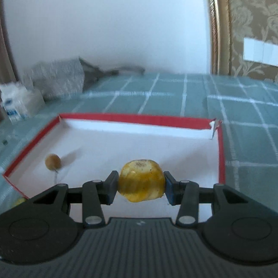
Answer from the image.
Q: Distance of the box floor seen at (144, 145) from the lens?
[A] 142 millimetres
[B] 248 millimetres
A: B
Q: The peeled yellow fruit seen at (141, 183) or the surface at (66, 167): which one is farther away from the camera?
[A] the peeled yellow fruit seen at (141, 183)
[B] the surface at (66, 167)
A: B
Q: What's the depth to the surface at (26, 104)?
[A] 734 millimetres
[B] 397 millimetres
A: B
